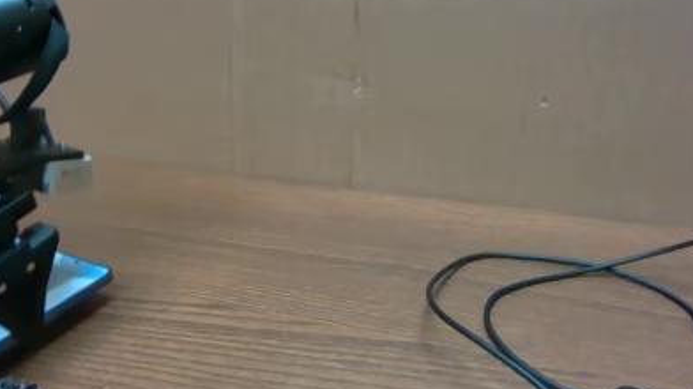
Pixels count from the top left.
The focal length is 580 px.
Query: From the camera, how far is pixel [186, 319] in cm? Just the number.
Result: 42.7
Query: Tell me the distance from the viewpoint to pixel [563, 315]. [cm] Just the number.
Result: 44.1
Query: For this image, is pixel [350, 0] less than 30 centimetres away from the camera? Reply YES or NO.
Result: NO
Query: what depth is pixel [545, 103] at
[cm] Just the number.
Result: 57.6
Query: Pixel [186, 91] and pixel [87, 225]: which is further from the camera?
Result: pixel [186, 91]
